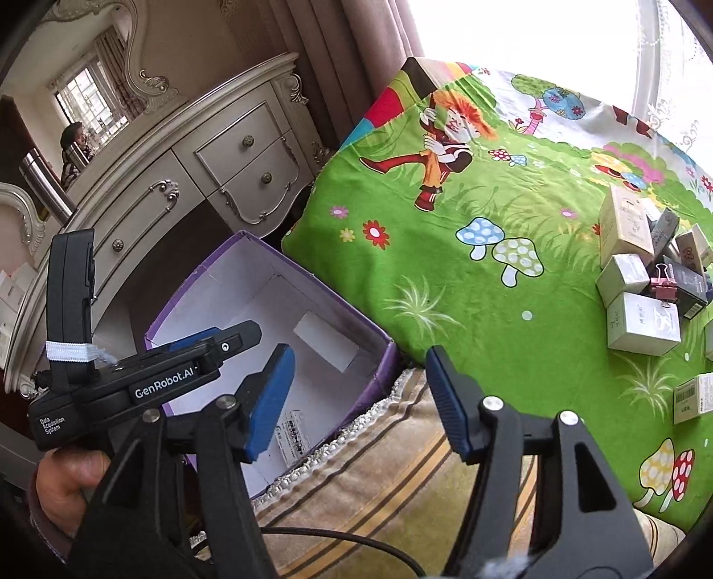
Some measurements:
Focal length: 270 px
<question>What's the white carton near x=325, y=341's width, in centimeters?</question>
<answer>3.7cm</answer>
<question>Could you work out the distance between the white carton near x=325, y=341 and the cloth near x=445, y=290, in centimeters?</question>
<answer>14.4cm</answer>
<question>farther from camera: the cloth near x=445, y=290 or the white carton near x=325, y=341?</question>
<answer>the white carton</answer>
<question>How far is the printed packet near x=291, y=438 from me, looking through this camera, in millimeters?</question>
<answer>278mm</answer>
